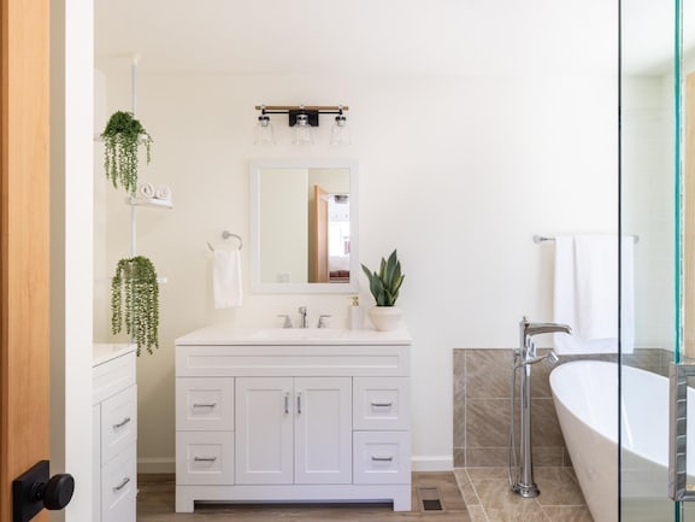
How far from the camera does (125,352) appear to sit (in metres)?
2.20

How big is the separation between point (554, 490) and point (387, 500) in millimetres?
1003

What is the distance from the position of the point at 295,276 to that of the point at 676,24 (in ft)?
8.14

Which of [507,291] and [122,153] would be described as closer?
[122,153]

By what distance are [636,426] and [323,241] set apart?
2283 mm

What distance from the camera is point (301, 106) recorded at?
9.60 ft

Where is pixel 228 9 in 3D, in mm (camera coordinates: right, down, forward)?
(-574, -1216, 2205)

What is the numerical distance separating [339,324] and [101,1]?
2.14m

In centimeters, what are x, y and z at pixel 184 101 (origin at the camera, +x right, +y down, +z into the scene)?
(-105, -103, 297)

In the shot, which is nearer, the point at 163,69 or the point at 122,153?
the point at 122,153

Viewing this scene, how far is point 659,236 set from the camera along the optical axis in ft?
2.50

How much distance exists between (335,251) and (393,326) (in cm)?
63

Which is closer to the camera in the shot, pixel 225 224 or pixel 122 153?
pixel 122 153

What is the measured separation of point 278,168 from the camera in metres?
2.98

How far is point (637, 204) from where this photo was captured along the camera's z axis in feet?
2.69

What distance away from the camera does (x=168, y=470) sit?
2923mm

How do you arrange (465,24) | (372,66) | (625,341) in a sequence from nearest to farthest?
1. (625,341)
2. (465,24)
3. (372,66)

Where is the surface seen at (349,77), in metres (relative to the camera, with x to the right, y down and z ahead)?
(0.02, -1.20, 2.96)

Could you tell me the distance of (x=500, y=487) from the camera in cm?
263

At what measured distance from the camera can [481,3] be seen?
214cm

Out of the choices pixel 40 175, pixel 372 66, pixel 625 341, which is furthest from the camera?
pixel 372 66

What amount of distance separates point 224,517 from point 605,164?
10.2 feet

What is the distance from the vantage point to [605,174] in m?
2.94
